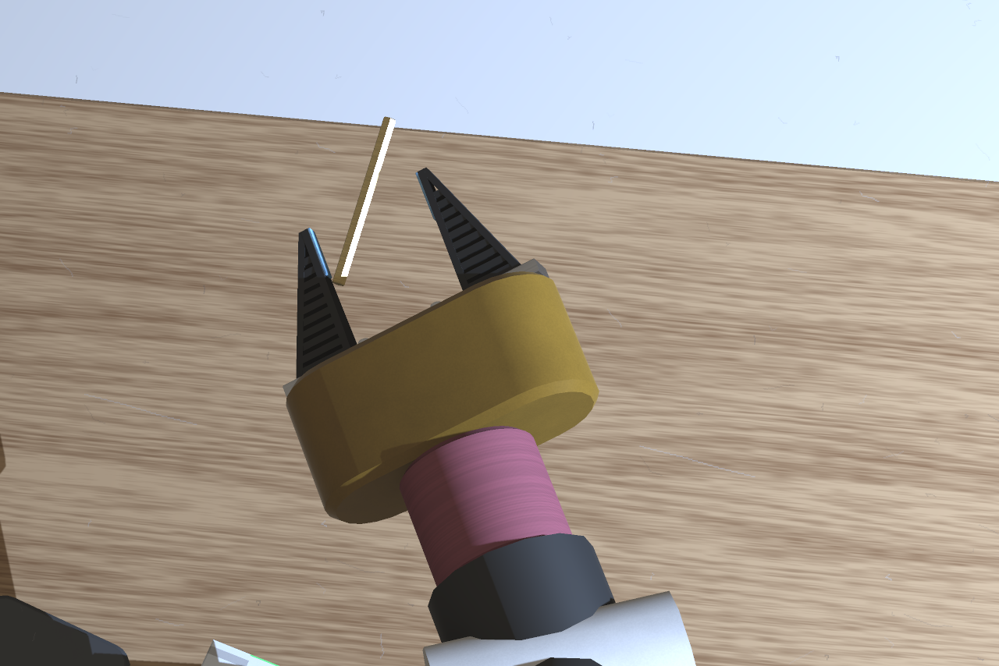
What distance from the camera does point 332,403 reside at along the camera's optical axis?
157.8 centimetres

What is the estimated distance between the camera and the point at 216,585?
171.6 centimetres

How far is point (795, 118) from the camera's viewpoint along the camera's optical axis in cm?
255.6

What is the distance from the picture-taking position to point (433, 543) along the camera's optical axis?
5.081 feet

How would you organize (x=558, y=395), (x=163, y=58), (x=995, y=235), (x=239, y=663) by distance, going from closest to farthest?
(x=558, y=395)
(x=239, y=663)
(x=995, y=235)
(x=163, y=58)

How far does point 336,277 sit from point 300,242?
0.024 m

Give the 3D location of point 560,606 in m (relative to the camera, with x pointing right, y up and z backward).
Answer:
(0.024, -0.107, -1.516)

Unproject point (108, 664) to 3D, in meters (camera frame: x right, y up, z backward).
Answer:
(-0.171, -0.145, -1.695)

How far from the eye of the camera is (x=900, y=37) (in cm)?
257.7

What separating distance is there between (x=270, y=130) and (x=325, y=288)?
195mm

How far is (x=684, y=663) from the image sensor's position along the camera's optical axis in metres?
1.492

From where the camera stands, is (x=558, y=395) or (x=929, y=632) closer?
(x=558, y=395)

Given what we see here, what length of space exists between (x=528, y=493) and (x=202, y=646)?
22.7cm

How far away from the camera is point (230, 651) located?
5.459 ft

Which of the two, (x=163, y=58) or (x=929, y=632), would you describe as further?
(x=163, y=58)

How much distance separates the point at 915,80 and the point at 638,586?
92.1 cm

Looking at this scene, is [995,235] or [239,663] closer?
[239,663]

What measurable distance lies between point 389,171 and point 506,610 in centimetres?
33.3

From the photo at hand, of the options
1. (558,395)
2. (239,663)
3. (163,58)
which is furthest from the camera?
(163,58)

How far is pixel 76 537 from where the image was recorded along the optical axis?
172.5 centimetres

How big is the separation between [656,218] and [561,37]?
2.674ft

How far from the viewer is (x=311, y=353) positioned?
1.610 meters

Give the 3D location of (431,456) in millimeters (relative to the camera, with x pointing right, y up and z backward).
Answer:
(-27, -50, -1553)
